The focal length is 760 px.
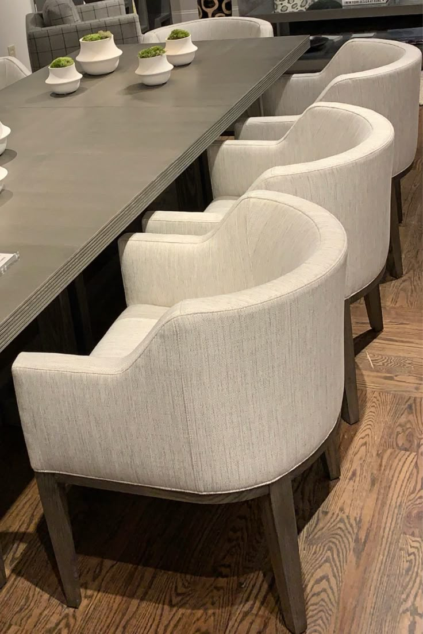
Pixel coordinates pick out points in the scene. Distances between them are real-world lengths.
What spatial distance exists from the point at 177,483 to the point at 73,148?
116 cm

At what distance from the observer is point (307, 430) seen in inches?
54.7

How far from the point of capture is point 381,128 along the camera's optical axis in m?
1.85

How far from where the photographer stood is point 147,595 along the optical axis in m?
1.66

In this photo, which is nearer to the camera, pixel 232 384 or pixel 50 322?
pixel 232 384

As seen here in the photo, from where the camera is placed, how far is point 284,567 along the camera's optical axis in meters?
1.47

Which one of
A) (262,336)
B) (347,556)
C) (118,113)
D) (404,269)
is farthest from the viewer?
(404,269)

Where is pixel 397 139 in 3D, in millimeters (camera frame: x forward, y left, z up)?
(2588, -636, 605)

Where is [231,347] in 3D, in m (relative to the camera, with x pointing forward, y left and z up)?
(1.22, -0.03, -0.05)

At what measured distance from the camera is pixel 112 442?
4.54 feet

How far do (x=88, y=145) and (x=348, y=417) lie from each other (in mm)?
1072

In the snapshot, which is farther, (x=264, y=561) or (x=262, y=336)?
(x=264, y=561)

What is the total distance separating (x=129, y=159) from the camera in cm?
205

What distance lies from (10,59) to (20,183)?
5.64ft

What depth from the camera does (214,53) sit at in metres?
3.19

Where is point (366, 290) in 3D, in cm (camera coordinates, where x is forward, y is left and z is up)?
(206, -42, 7)

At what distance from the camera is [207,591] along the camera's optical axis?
1.66m

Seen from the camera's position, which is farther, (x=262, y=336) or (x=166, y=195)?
(x=166, y=195)

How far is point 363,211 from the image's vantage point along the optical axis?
1860mm

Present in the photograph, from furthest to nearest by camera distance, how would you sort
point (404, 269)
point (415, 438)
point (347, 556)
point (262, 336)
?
point (404, 269) > point (415, 438) > point (347, 556) > point (262, 336)

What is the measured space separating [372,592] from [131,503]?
64 cm

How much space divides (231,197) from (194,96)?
40 cm

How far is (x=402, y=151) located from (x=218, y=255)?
3.88ft
